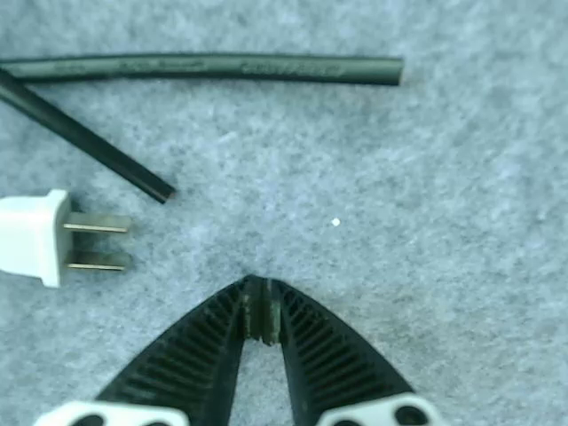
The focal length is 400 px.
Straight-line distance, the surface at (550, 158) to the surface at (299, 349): 7 centimeters.
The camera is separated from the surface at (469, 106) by 9 centimeters.
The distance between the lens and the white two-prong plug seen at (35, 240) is 9 centimeters.
